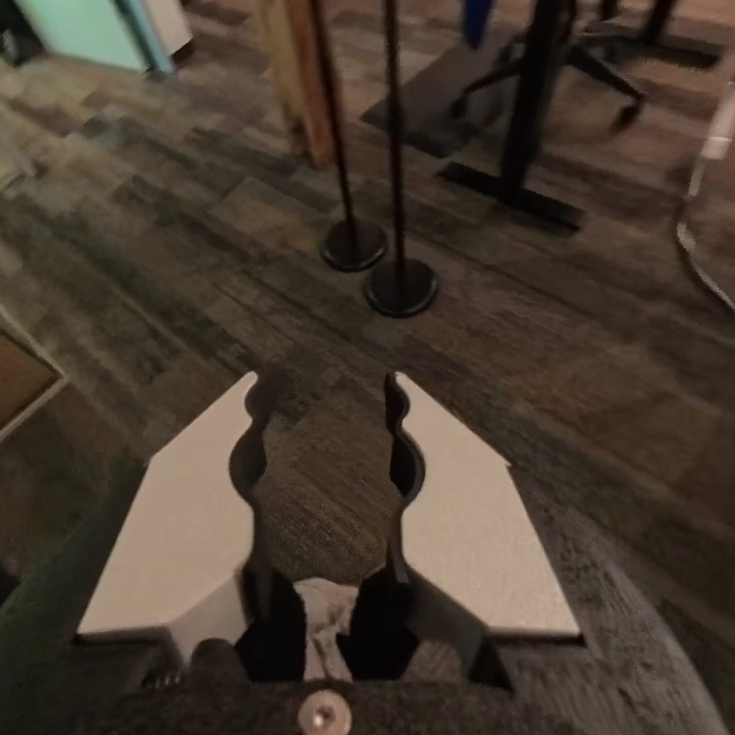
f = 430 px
Input: Which is farther away in this picture, point <189, 53> or point <238, 714>?
A. point <189, 53> B. point <238, 714>
Output: A
Input: Is point <80, 94> in front of point <256, 549>, as seen from the camera?
A. Yes B. No
Output: B
Input: Is point <383, 265> or point <200, 177> the nearer one?
A. point <383, 265> B. point <200, 177>
Output: A
Input: What's the z-distance of point <84, 685> from the camera?
A. 5cm B. 7cm
Output: A
Input: how far away is point <383, 265> from point <200, 177>
A. 199cm B. 105cm
Output: B
